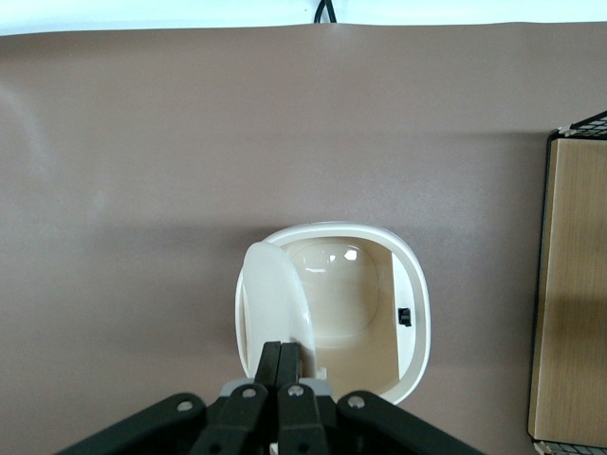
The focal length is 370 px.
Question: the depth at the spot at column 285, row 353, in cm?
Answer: ~14.0 cm.

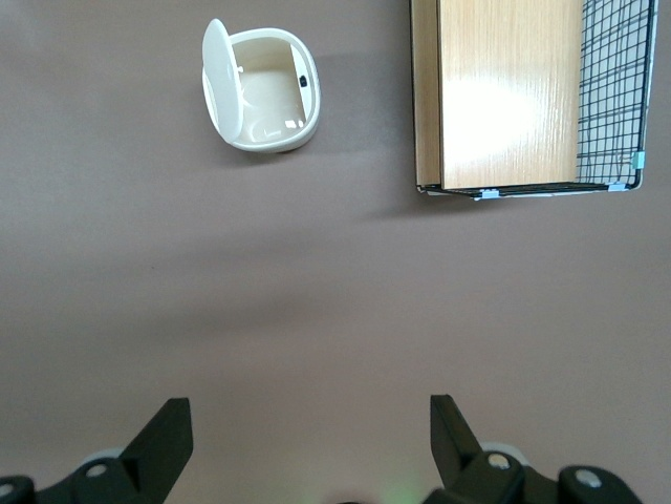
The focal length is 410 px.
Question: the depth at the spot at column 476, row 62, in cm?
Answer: ~43.5 cm.

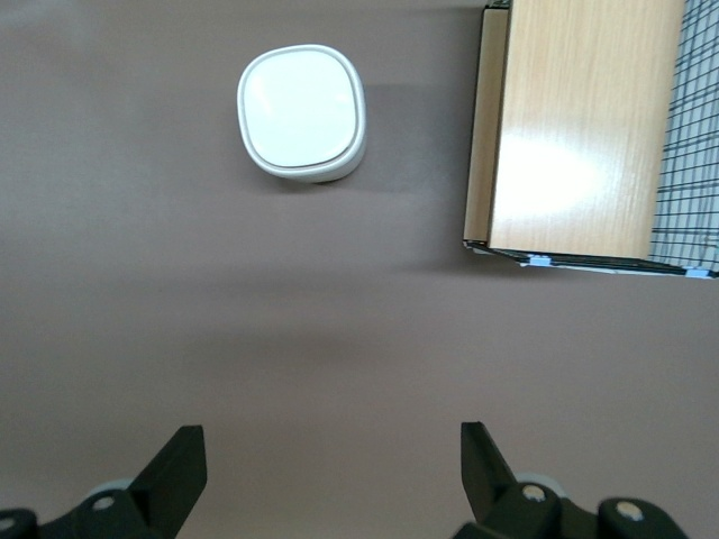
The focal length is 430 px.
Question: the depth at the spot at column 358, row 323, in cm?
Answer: ~60.5 cm.

